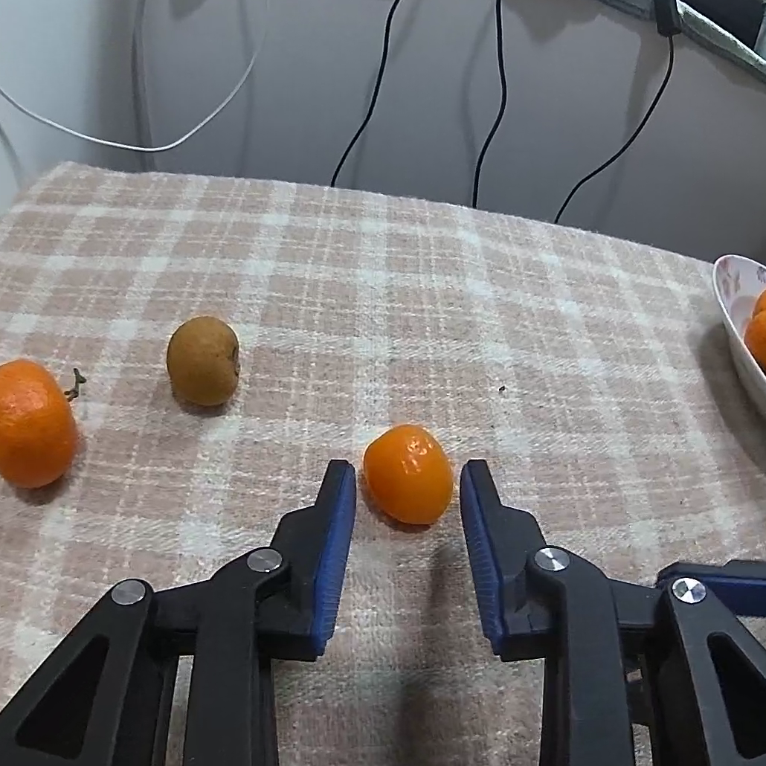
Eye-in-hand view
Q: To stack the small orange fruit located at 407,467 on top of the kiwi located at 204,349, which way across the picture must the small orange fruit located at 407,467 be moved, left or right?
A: Left.
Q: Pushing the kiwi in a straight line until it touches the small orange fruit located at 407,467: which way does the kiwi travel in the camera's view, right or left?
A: Right.
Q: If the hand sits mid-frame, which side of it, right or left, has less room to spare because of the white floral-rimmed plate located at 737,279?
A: Right.
